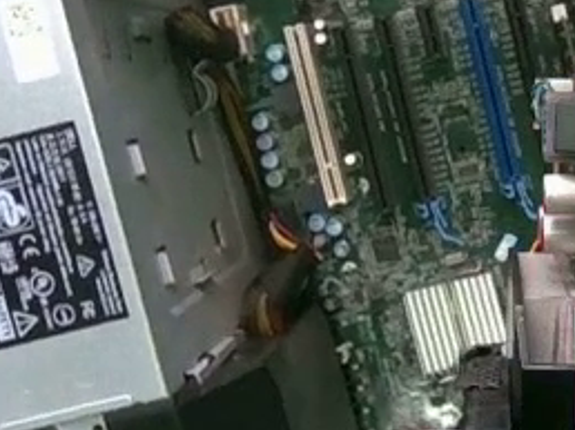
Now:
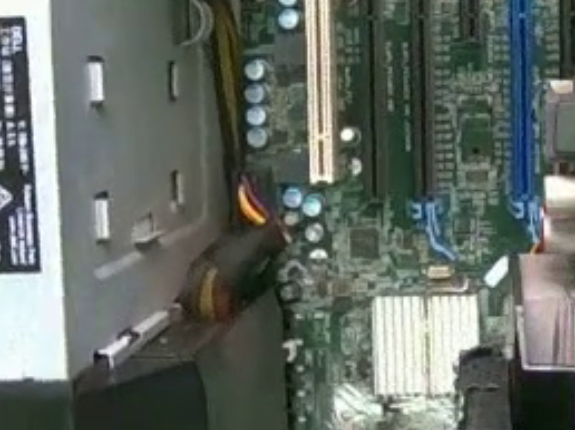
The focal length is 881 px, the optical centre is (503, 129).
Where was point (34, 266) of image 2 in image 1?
[123, 313]
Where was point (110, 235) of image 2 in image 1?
[174, 279]
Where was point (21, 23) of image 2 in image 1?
[71, 126]
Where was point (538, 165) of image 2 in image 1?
[519, 151]
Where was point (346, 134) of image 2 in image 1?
[349, 159]
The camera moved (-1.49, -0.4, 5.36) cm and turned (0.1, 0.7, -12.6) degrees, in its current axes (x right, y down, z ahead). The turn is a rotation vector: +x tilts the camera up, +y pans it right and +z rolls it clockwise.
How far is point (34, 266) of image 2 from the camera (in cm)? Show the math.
In image 1: (123, 313)
Lens distortion: small
With the camera's turn undone = (123, 313) rotated by (-0.1, -0.7, 12.6) degrees = (79, 227)
Shift in x = 79 − 34 = 45 px
Pixels from centre = 79 − 503 = -424 px
Depth = (focal length × move right − pixels from centre × move ahead) / shift = (881 × (-1.49) − (-424) × 5.36) / 45 = (-1312.69 − (-2272.64)) / 45 = 959.95 / 45 = 21.3 cm
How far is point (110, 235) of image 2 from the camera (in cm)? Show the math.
In image 1: (174, 279)
Lens distortion: small
With the camera's turn undone = (174, 279) rotated by (-0.1, -0.7, 12.6) degrees = (137, 204)
Shift in y = 204 − 235 = -31 px
Pixels from centre = 204 − 129 = 75 px
Depth = (focal length × move down − pixels from centre × move ahead) / shift = (881 × (-0.4) − 75 × 5.36) / (-31) = (-352.4 − 402) / (-31) = -754.4 / (-31) = 24.3 cm
